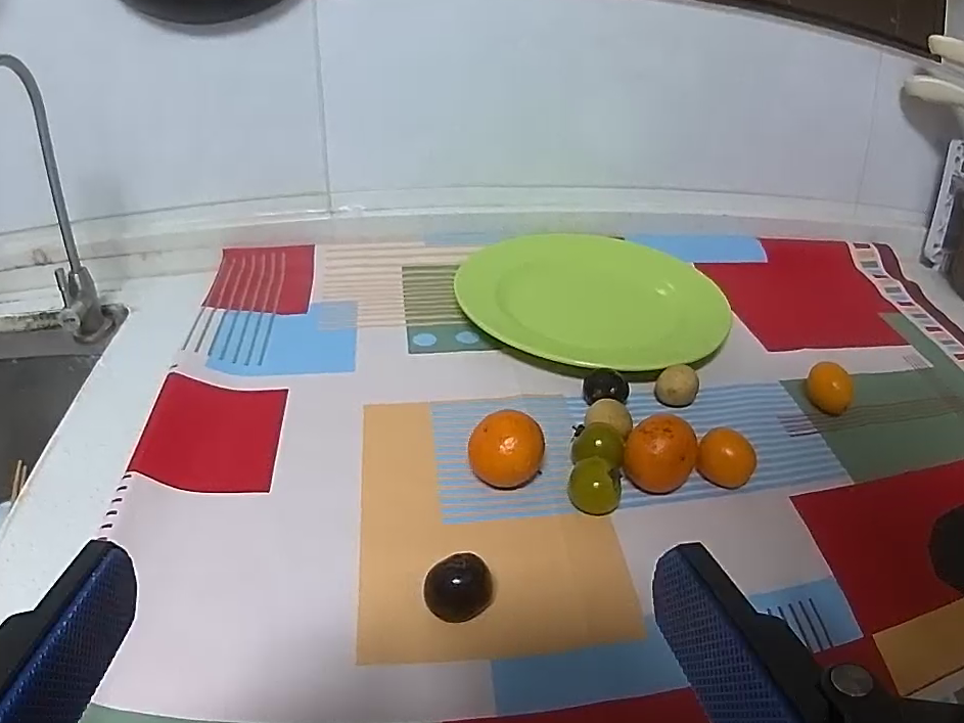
Before the grasp: does the dark plum at pixel (x=459, y=587) fit within a 5 centimeters grip aperture?
(A) No (B) Yes
B
Tell me the distance from the camera to the dark plum at pixel (x=459, y=587).
(A) 25.0 centimeters (B) 47.5 centimeters
A
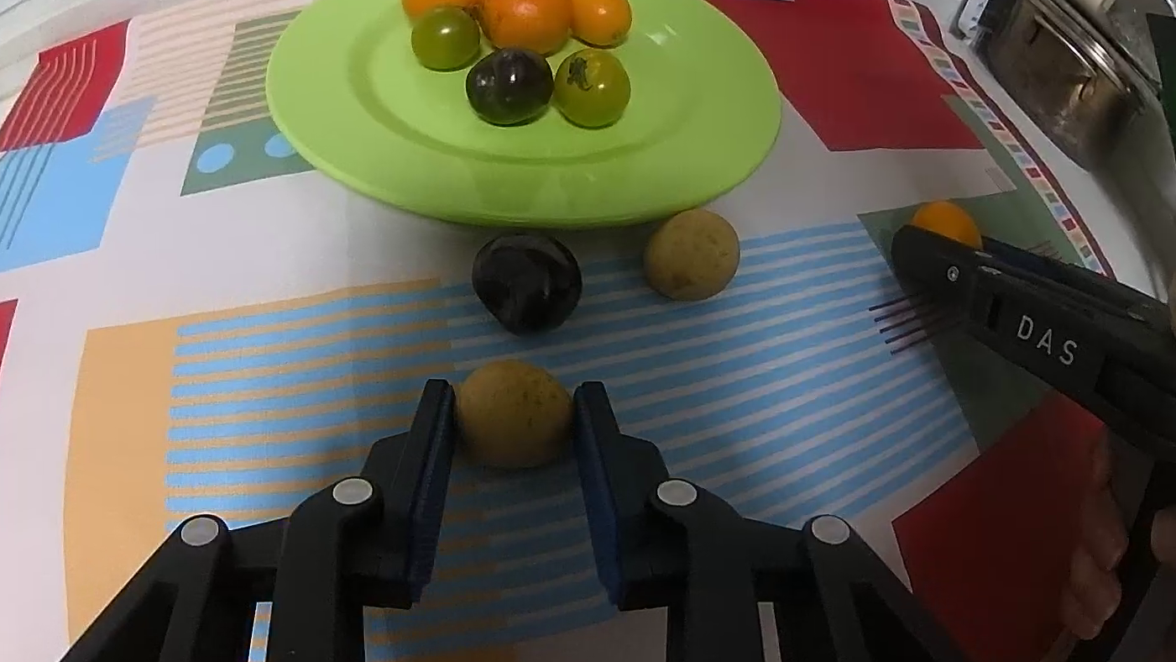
Tell me the distance from the camera to the green plate at pixel (x=435, y=165).
(A) 8.1 centimeters (B) 4.1 centimeters (C) 16.1 centimeters (D) 2.0 centimeters
C
